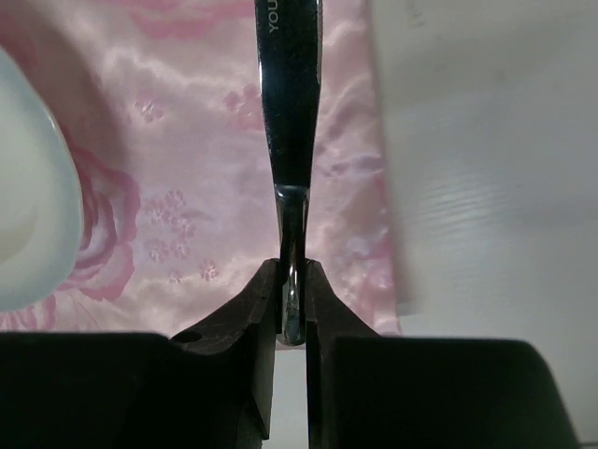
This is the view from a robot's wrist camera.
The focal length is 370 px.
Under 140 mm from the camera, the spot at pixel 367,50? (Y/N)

N

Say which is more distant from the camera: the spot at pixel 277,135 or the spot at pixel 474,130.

It would be the spot at pixel 474,130.

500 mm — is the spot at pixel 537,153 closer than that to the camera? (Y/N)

Y

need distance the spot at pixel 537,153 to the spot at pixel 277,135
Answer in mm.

Around 164 mm.

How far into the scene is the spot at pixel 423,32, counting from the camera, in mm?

Looks like 180 mm.

